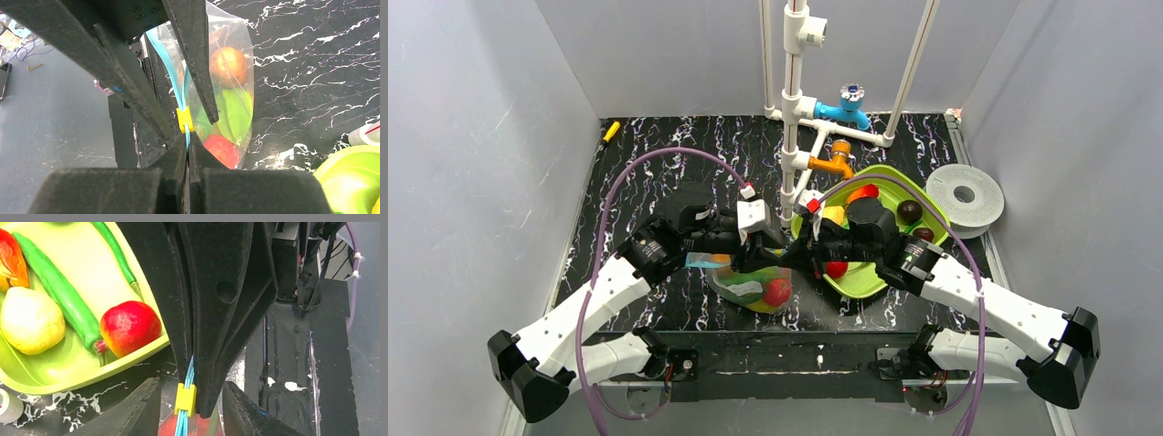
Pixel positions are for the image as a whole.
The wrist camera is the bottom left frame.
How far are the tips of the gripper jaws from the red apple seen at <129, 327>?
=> Around 23.3 centimeters.
